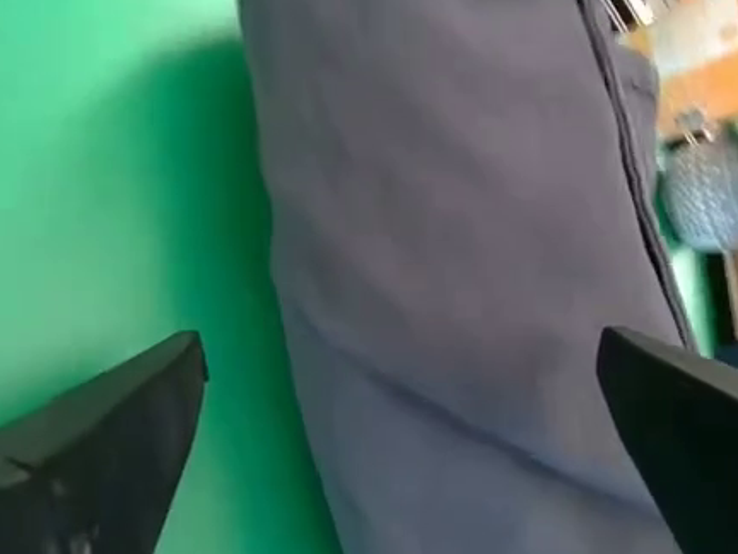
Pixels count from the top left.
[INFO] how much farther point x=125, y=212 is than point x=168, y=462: 4.1 centimetres.
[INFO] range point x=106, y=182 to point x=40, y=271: 2.7 centimetres.
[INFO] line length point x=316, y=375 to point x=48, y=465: 7.1 centimetres.
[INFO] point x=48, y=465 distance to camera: 5.9 centimetres.
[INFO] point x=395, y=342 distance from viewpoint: 12.0 centimetres.
